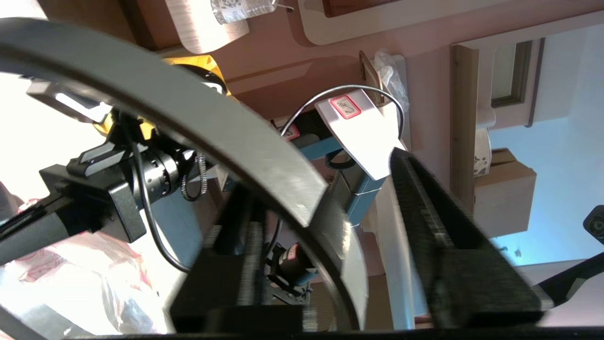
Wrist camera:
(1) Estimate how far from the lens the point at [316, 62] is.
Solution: about 108.8 centimeters
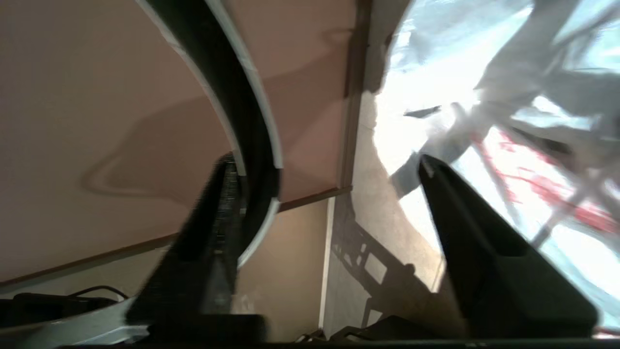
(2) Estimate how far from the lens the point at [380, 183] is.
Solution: about 71.1 centimeters
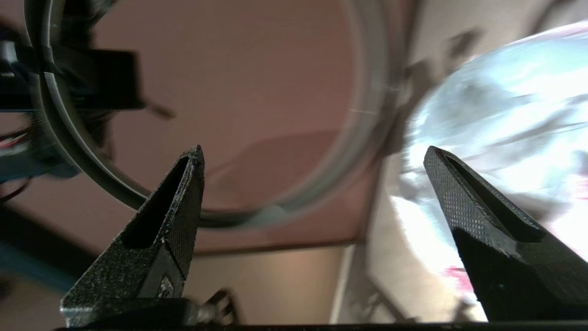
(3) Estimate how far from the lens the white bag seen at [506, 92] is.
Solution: about 28.9 centimeters
